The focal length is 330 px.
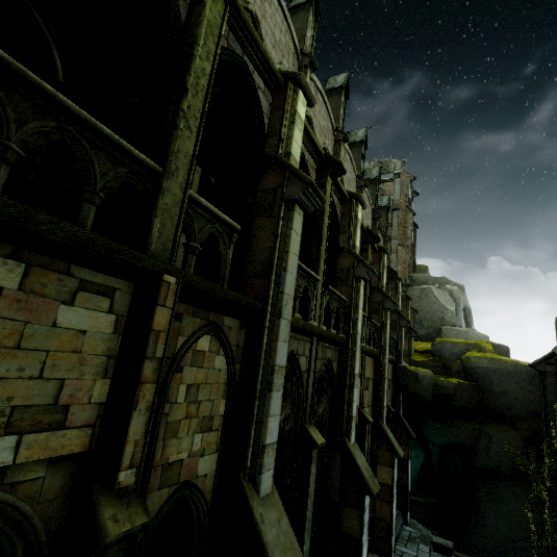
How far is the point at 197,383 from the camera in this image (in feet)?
16.7

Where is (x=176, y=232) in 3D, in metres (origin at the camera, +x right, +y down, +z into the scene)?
(-1.41, -0.64, 4.47)

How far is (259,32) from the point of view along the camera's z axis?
12658mm

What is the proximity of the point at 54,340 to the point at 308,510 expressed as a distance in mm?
7644

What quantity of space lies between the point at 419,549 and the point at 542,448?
33.6 feet

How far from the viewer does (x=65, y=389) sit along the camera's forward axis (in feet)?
10.6

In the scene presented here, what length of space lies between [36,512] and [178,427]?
73.4 inches

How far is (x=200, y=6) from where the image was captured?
16.3 feet

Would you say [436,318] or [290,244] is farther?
[436,318]

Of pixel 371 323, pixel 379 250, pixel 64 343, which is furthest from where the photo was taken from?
pixel 379 250

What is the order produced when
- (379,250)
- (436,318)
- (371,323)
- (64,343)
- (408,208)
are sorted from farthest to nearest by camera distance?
1. (408,208)
2. (436,318)
3. (379,250)
4. (371,323)
5. (64,343)

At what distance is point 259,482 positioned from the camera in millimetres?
5755

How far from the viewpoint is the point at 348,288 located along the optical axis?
39.5ft

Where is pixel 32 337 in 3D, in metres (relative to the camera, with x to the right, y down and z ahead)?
(-2.26, 0.54, 2.95)

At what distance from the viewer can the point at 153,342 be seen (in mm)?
3954

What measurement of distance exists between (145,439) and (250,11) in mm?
14637

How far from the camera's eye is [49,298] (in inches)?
121

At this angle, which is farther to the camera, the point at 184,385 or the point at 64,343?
the point at 184,385

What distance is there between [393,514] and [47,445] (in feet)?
52.7

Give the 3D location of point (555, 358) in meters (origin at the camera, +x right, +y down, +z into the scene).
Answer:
(16.88, 4.82, 21.85)

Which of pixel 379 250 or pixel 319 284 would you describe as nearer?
pixel 319 284

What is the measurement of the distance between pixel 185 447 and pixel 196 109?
16.4 ft

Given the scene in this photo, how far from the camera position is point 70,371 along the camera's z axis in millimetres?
3279
